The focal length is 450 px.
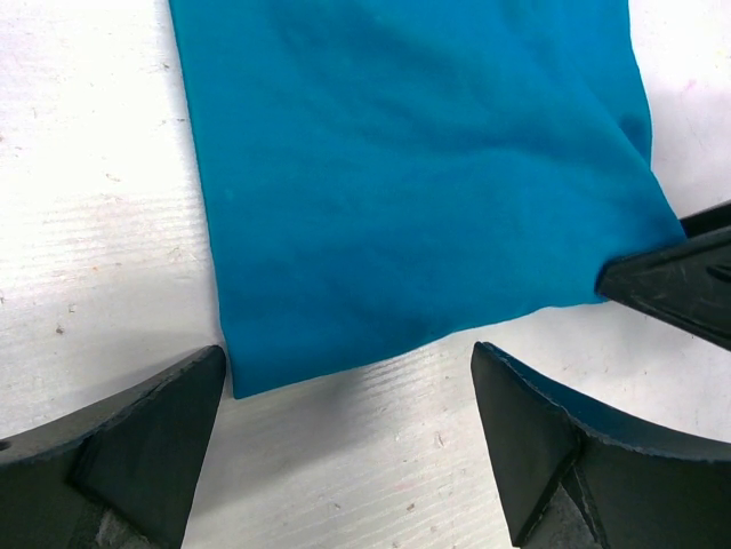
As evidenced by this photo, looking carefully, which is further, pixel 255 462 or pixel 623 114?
pixel 623 114

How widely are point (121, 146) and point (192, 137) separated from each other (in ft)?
0.071

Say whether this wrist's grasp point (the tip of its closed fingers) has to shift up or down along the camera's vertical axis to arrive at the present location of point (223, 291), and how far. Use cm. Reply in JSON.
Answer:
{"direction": "up", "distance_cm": 2.0}

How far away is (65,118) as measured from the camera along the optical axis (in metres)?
0.133

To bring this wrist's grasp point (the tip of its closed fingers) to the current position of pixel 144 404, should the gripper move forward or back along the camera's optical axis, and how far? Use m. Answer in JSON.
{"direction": "back", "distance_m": 0.053}

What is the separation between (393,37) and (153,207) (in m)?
0.102

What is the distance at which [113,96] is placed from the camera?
0.138 metres

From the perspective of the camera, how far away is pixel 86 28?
13.5 centimetres

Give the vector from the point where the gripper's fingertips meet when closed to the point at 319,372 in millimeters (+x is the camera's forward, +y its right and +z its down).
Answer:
(14, -11, 10)

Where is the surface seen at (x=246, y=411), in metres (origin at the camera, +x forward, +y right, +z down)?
(0.156, -0.044, 0.047)

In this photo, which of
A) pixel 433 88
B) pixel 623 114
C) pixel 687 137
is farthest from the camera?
pixel 687 137

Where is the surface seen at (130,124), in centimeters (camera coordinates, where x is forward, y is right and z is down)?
(14.0, -7.7, -4.9)

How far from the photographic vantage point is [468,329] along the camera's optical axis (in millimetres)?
194

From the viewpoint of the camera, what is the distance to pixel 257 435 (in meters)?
0.157

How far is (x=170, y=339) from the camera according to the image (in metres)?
0.146

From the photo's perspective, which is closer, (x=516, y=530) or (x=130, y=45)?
(x=516, y=530)

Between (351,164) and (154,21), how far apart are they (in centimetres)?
7.8

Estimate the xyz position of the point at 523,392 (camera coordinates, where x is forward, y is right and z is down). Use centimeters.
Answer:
(10.2, 3.5, 2.6)

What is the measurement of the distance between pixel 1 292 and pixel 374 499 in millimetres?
145

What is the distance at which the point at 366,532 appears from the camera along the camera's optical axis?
0.574 ft

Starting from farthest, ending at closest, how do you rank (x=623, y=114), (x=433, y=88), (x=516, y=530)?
(x=623, y=114) → (x=433, y=88) → (x=516, y=530)

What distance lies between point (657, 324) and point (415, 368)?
157 mm

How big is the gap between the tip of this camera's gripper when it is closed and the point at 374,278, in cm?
3.1

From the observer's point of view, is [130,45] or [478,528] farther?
[478,528]

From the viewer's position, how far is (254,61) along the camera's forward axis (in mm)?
151

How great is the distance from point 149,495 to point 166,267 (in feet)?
0.240

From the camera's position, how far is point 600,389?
0.230 m
